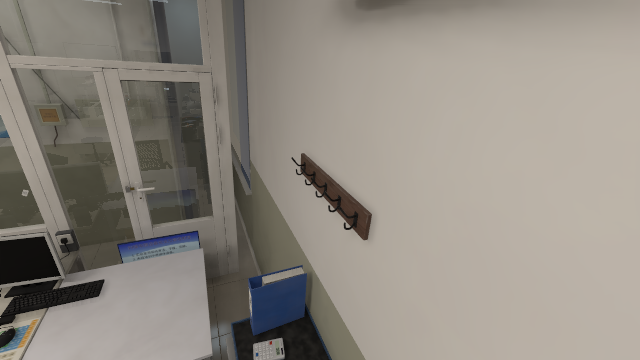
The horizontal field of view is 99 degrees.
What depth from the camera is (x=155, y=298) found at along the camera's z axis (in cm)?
180.0

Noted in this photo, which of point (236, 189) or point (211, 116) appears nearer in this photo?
point (211, 116)

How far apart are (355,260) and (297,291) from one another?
1.846 ft

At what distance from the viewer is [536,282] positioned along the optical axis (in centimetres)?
44.7

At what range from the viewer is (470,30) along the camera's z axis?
503mm

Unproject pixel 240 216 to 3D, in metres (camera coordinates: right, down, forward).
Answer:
(-1.170, 0.537, 4.007)

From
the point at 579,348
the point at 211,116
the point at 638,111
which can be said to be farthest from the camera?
the point at 211,116

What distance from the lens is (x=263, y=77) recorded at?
1.934 metres

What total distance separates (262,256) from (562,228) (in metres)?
2.640

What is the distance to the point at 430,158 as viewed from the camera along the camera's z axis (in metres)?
0.623

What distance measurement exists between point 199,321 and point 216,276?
1.384 m

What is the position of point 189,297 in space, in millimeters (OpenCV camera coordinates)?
(-875, 788, 1826)

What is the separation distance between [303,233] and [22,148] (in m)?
2.090

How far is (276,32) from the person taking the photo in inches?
61.09

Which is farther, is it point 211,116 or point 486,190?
point 211,116

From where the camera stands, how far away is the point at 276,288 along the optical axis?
4.395ft

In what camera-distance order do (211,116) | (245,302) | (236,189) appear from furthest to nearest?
(236,189)
(245,302)
(211,116)

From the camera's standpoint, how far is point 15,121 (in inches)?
72.08

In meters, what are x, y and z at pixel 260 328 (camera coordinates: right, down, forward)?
(-0.307, 0.765, 1.403)

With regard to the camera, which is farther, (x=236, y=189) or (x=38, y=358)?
(x=236, y=189)

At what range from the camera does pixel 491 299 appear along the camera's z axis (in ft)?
1.718

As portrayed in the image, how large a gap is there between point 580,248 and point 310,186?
1.032 meters

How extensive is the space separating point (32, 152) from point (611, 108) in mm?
2886
